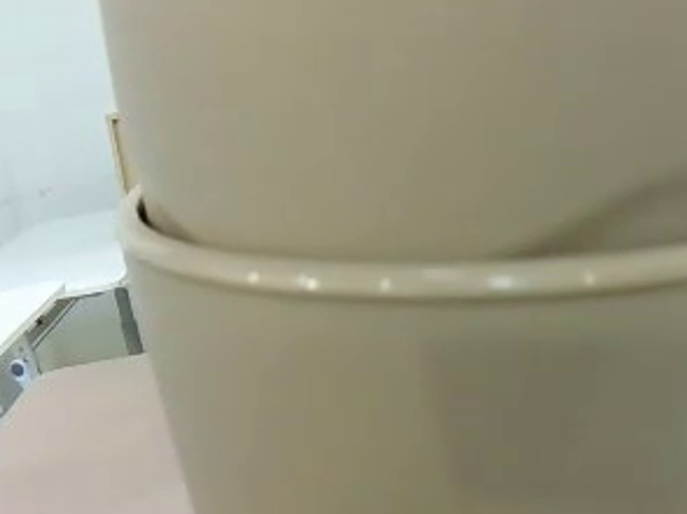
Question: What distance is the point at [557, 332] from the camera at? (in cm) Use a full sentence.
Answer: The camera is separated from the point at [557, 332] by 5.6 centimeters.

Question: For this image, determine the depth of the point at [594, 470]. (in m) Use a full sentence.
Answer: In this image, the depth of the point at [594, 470] is roughly 0.061 meters.

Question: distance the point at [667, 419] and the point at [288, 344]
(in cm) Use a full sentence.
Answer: The estimated distance from the point at [288, 344] to the point at [667, 419] is 2.9 centimeters.

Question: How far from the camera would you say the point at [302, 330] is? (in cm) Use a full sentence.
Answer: The point at [302, 330] lies at roughly 6.1 centimeters from the camera.

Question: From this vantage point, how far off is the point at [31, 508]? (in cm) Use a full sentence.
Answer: The point at [31, 508] is at a depth of 66.9 centimeters.

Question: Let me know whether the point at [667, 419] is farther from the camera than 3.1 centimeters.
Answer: yes

